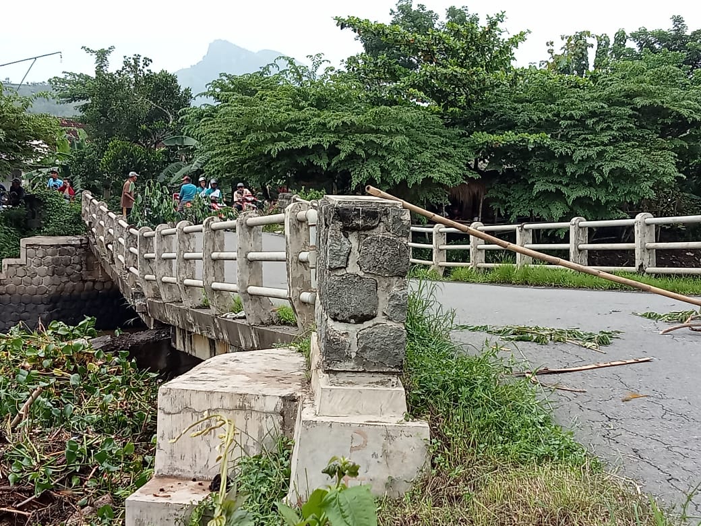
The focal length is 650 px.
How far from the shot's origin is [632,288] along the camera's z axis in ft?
28.9

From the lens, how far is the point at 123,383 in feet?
22.1

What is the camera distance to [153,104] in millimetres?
27594

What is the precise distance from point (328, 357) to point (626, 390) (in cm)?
198

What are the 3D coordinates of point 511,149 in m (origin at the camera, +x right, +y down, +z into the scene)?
(4.43, -3.13, 17.94)

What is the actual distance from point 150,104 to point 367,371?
87.4 feet

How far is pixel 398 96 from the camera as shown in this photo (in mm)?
18297

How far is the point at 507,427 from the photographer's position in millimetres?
3213

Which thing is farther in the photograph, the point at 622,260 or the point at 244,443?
the point at 622,260

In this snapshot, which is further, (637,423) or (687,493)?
(637,423)

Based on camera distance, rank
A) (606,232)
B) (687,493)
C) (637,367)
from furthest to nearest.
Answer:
(606,232), (637,367), (687,493)

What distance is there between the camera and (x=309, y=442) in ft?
9.60

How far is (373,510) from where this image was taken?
92.3 inches

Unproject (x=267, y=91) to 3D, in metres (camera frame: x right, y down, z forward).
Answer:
(-2.40, -5.00, 18.94)

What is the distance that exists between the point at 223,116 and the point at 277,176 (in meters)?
2.31

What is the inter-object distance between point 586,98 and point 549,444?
53.7ft

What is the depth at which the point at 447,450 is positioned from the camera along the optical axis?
303cm

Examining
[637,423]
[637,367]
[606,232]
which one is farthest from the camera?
[606,232]

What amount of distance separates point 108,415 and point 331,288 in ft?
12.1

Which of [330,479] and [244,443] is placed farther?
[244,443]

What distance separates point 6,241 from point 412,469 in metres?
19.7

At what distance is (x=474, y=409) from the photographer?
332 centimetres

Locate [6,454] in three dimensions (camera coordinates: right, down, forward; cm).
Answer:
(-271, 150, 511)
